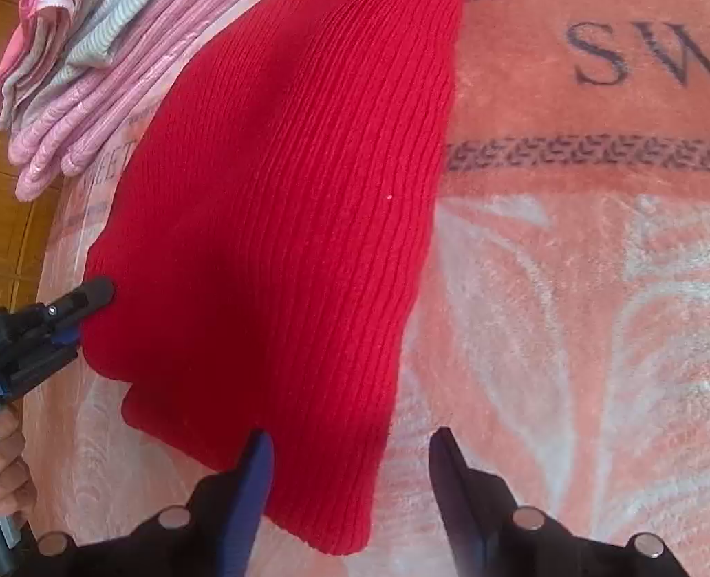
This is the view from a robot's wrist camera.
Which object lies further away from the lens, the spot at pixel (x=598, y=252) or the spot at pixel (x=662, y=371)? spot at pixel (x=598, y=252)
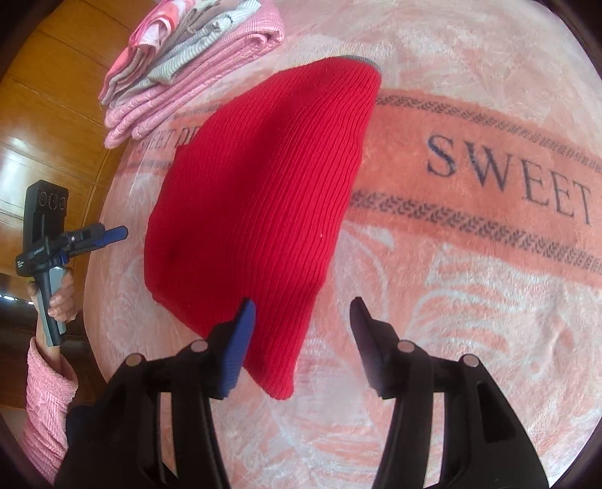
Which object lies further away from the lens, the plush peach blanket @ (x=470, y=339) or the spot at pixel (x=255, y=128)? spot at pixel (x=255, y=128)
